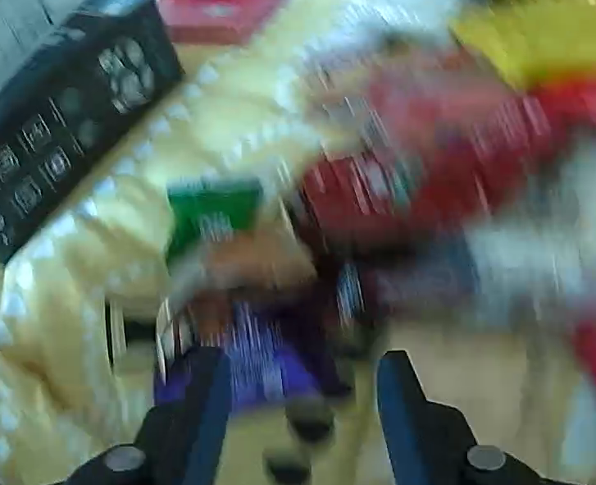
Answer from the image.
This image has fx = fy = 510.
Q: Locate a black box with one point. Return JSON.
A: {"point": [66, 117]}
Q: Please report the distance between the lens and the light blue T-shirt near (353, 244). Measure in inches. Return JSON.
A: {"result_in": null}
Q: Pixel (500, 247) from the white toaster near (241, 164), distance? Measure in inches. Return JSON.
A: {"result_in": null}
